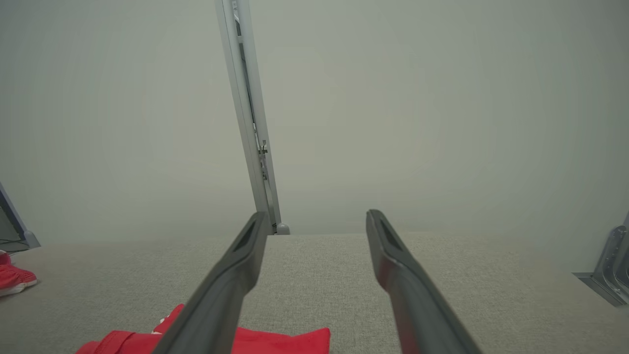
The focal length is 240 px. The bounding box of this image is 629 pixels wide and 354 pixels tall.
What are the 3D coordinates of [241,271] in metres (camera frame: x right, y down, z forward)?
(-0.023, 0.024, 0.078)

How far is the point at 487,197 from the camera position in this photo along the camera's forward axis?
637mm

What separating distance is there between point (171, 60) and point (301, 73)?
13.13 inches

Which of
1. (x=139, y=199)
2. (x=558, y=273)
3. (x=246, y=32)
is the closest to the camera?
(x=558, y=273)

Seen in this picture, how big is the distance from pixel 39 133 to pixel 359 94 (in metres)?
0.997

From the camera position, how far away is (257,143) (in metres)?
0.678

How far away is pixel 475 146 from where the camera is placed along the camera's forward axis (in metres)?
0.593

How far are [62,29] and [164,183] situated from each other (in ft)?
1.574

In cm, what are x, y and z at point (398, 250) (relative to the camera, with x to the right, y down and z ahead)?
(2.9, 1.8, 8.2)

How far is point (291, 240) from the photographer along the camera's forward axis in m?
0.445

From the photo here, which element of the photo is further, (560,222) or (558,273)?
(560,222)

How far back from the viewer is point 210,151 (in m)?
0.689

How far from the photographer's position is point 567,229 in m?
0.631

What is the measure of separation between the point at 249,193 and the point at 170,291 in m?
0.431

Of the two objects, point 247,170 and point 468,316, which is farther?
point 247,170

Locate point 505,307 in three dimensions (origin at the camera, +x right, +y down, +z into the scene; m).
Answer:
(0.213, 0.121, 0.260)

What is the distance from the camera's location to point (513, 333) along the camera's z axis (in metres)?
0.228

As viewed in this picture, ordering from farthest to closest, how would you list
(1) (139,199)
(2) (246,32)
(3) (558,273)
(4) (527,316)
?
(1) (139,199) → (2) (246,32) → (3) (558,273) → (4) (527,316)

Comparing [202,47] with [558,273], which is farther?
[202,47]

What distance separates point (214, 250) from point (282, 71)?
0.449 m

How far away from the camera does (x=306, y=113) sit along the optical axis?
24.61 inches

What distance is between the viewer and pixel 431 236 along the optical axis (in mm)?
421

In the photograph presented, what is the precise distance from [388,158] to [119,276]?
1.994ft
